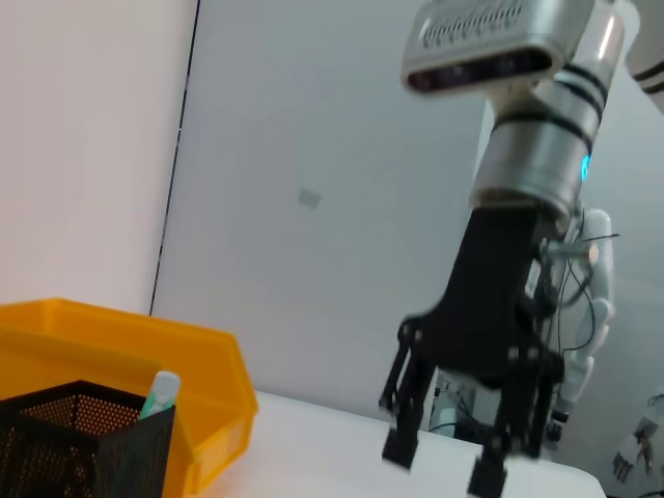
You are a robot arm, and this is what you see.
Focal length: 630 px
- nearest to cam (the spot at (376,463)|the spot at (617,218)): the spot at (376,463)
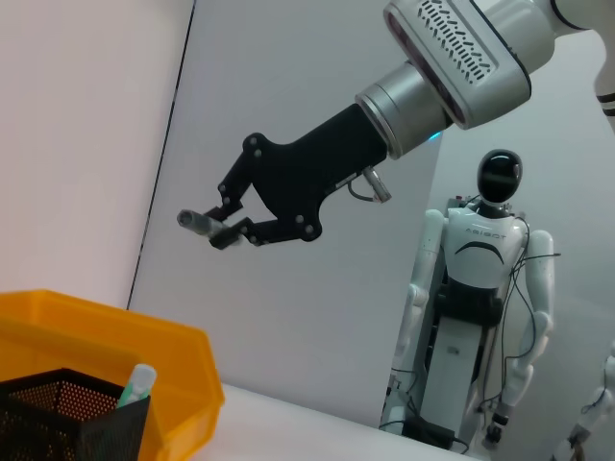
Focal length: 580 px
- nearest to cam (the spot at (506,165)|the spot at (127,245)): the spot at (127,245)
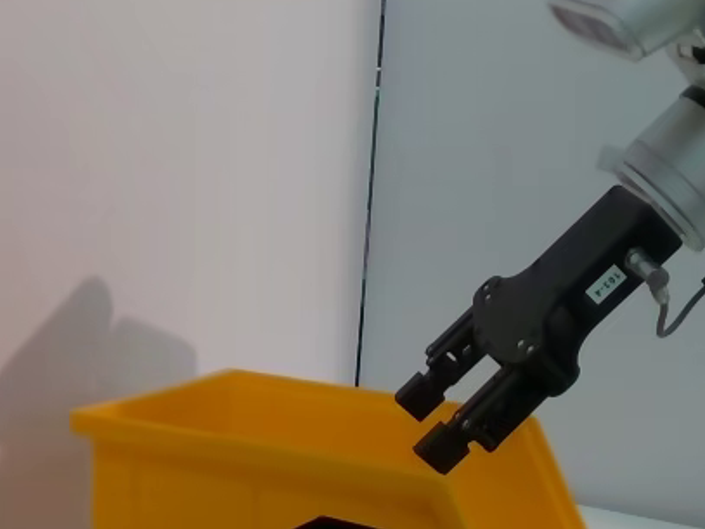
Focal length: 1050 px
- nearest to cam (the spot at (581,193)|the spot at (18,474)): the spot at (18,474)
